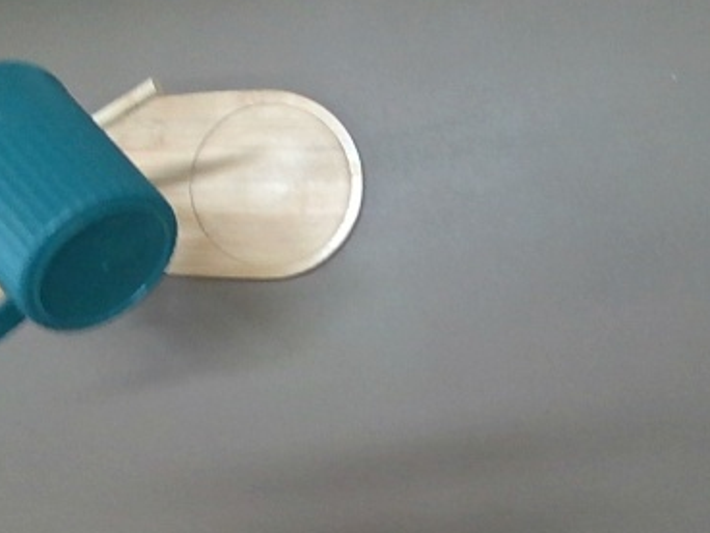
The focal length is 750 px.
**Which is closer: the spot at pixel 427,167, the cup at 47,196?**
cup at 47,196

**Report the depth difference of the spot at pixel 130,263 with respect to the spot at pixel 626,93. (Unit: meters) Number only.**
-0.225

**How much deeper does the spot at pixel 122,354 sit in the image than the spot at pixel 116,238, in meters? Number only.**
0.253

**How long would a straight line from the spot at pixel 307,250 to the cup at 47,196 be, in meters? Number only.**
0.277

